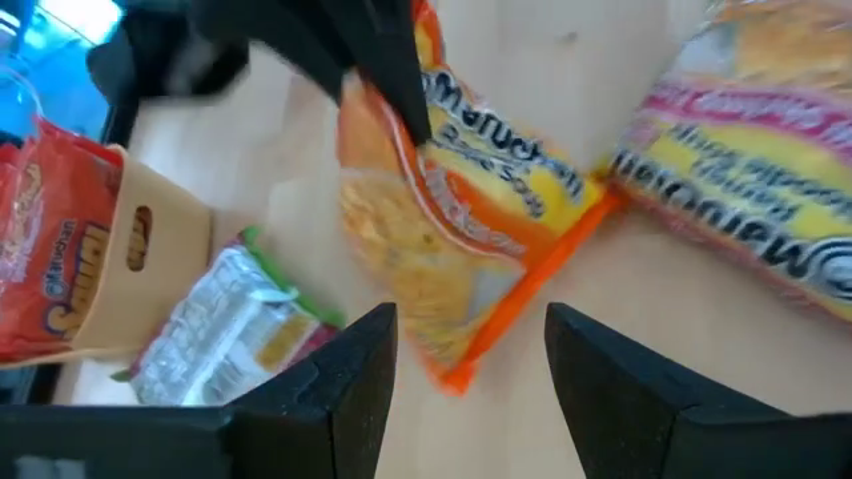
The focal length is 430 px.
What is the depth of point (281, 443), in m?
0.044
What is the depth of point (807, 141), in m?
0.152
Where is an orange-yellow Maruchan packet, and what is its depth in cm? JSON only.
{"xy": [471, 208], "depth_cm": 15.1}
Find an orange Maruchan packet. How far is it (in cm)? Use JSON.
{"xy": [57, 193], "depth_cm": 25.4}
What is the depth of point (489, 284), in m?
0.160
